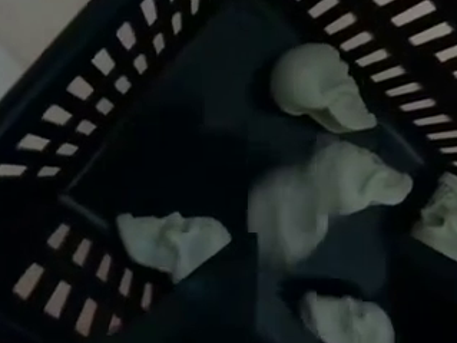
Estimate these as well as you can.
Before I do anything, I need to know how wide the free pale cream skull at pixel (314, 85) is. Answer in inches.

0.8 in

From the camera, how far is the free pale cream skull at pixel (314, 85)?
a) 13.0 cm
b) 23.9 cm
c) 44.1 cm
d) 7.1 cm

a

